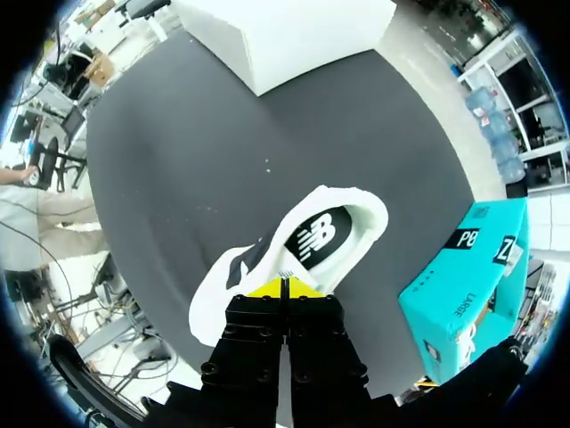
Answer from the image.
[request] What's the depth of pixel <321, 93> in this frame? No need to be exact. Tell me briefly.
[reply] About 265 millimeters.
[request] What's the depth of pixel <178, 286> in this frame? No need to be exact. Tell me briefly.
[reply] About 250 millimeters.
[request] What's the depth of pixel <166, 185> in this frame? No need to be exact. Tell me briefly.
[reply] About 255 millimeters.
